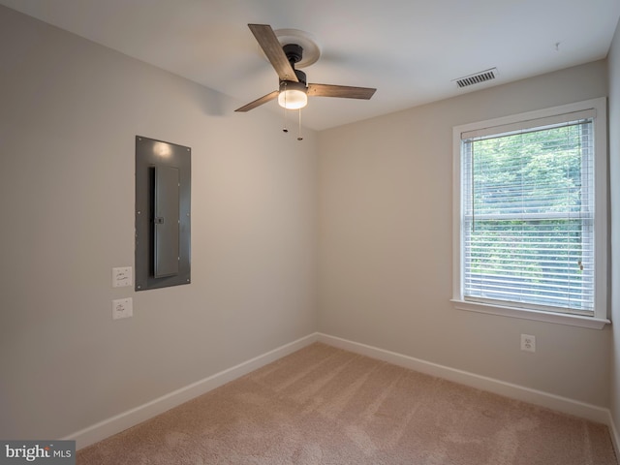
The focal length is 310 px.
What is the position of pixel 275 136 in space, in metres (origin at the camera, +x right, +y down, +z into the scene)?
(-0.35, -0.98, 3.17)

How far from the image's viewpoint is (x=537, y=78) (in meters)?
2.36

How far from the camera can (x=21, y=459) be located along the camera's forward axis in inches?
64.6

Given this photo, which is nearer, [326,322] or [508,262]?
[508,262]

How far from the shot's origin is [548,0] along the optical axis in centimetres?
159

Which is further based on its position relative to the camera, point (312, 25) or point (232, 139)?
point (232, 139)

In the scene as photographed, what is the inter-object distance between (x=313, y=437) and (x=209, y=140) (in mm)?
2316

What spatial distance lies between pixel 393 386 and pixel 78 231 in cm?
261

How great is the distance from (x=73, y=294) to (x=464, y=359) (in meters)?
2.98

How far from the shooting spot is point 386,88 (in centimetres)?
258

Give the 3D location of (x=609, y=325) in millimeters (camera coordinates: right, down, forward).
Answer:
(2016, 629, 2090)

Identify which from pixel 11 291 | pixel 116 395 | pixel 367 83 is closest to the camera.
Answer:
pixel 11 291

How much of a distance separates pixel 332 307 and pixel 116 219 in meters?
2.39

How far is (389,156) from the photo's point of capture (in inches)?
123

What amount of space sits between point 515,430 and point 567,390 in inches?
21.9

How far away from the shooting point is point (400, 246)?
10.0 feet

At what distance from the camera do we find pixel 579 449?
1870mm

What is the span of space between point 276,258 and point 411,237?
1357mm

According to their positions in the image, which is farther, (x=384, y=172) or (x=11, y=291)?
(x=384, y=172)

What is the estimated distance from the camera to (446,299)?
2787mm

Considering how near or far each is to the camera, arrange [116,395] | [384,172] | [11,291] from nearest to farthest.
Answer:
[11,291]
[116,395]
[384,172]

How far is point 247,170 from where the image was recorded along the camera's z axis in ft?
9.50

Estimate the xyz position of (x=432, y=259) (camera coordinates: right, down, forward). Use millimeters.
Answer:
(1126, 245, 2855)
